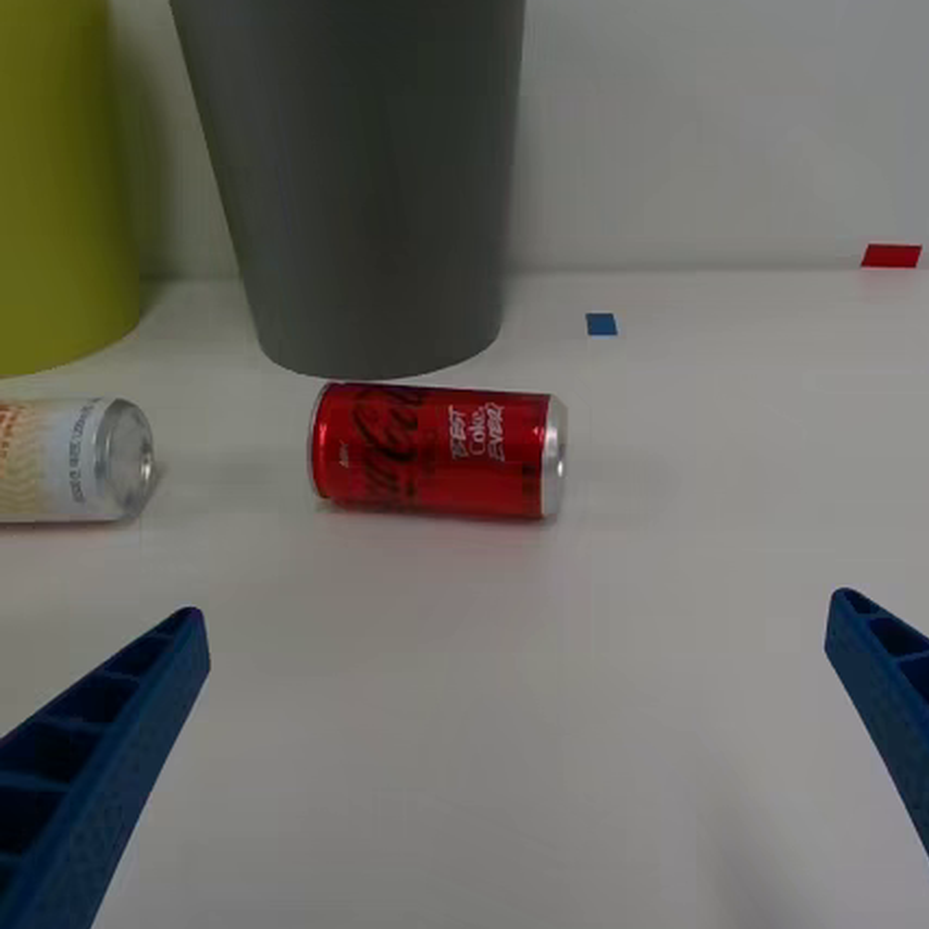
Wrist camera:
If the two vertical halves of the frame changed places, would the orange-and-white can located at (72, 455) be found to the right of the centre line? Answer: yes
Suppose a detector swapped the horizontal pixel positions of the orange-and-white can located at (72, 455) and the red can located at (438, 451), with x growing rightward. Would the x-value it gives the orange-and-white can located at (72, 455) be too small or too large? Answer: too large
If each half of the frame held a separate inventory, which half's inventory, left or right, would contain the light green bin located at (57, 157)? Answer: left
